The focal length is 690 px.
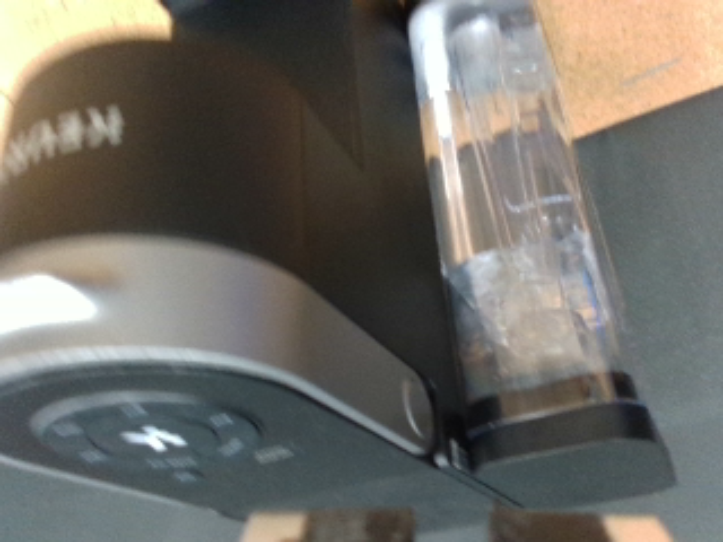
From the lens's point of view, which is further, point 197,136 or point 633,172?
point 633,172

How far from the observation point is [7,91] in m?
0.496

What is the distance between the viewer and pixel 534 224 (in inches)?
13.10

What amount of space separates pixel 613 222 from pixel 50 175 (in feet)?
1.456

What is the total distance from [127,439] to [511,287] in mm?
180

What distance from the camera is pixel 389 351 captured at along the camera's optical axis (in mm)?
260

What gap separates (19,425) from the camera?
204 mm

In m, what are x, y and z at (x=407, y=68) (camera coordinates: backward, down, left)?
(-0.415, -0.120, -0.021)

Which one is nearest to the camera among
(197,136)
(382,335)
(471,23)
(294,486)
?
(197,136)

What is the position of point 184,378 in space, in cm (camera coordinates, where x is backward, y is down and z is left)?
(-18.5, 2.9, 5.0)

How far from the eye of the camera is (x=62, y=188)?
7.71 inches

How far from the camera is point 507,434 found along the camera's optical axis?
11.37 inches

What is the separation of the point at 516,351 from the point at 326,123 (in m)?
0.134

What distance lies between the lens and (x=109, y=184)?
19.4 cm

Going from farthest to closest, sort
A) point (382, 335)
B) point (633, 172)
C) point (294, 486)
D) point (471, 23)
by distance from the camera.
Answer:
point (633, 172) → point (471, 23) → point (294, 486) → point (382, 335)

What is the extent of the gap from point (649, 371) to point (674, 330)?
1.32 inches

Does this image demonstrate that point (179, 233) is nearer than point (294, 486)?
Yes

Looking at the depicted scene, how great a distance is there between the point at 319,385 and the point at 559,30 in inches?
14.71

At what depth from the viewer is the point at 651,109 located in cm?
55.9

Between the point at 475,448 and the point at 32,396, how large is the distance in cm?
18.0

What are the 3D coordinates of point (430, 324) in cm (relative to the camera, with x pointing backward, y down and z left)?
(-30.9, 2.4, -2.6)

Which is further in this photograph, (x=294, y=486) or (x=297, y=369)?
(x=294, y=486)

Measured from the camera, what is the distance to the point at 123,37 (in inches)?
8.74
